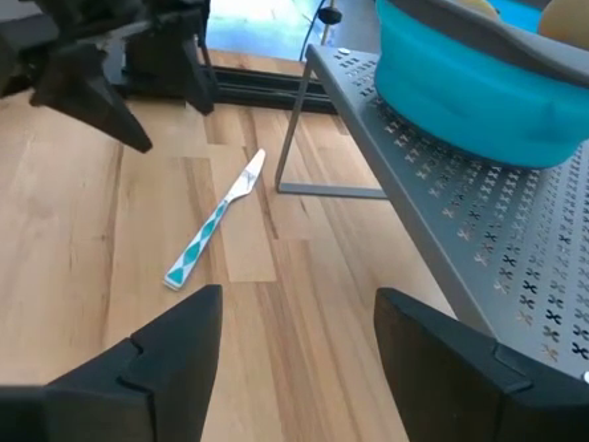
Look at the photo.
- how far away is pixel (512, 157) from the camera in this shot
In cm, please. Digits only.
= 25.8
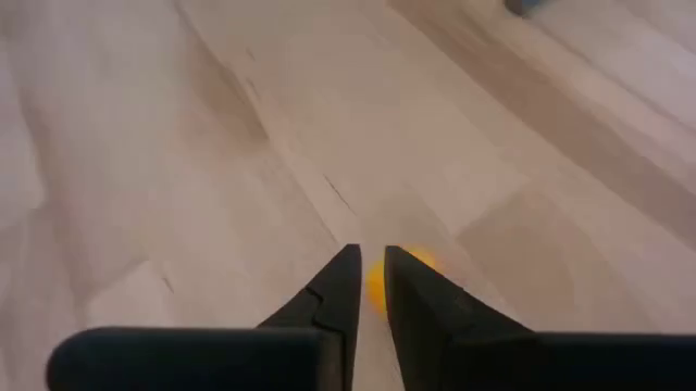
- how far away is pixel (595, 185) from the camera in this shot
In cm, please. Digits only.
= 16.1
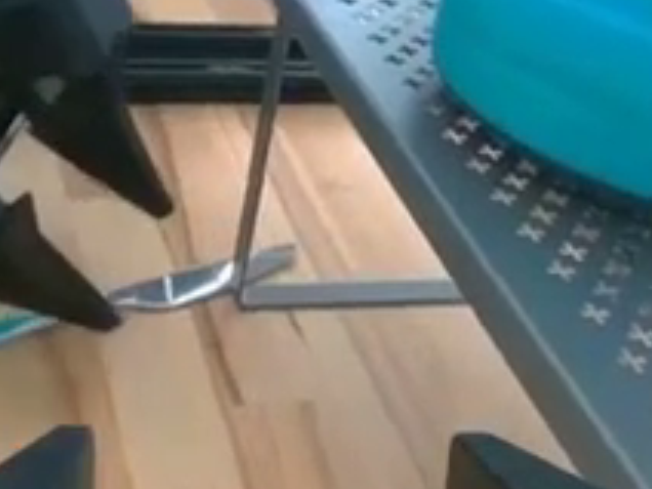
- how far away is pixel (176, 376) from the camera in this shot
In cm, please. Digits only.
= 41.3
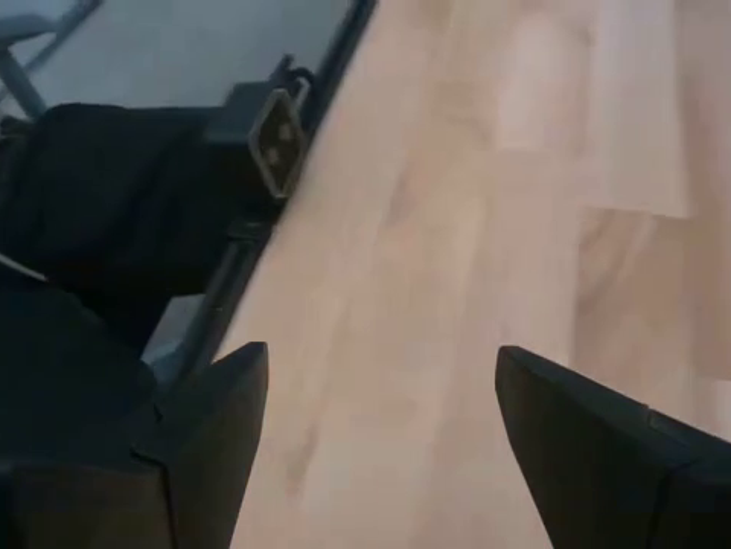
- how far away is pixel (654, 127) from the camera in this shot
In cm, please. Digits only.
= 26.6
